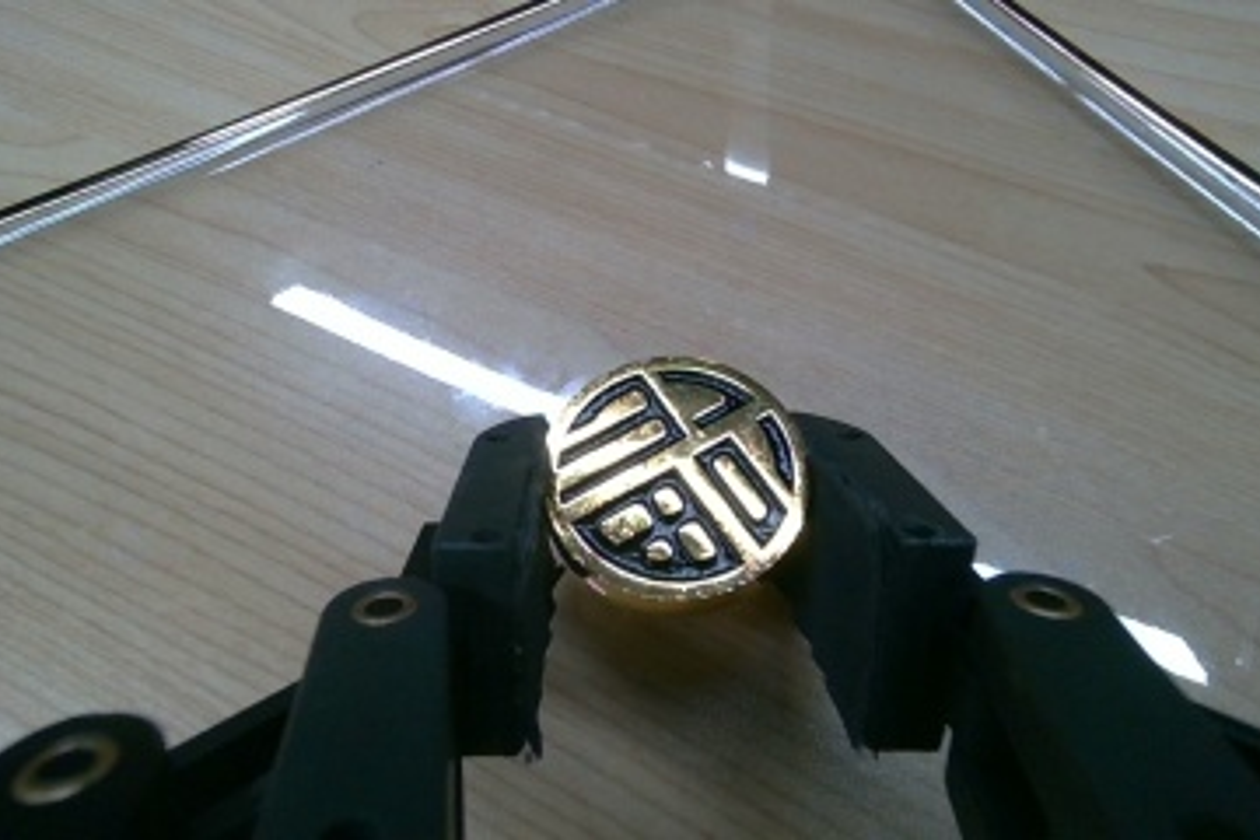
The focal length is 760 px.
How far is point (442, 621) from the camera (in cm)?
6.4
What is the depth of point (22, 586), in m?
0.12
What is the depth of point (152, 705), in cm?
11.0
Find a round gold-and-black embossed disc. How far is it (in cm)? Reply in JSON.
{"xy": [677, 498], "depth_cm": 7.7}
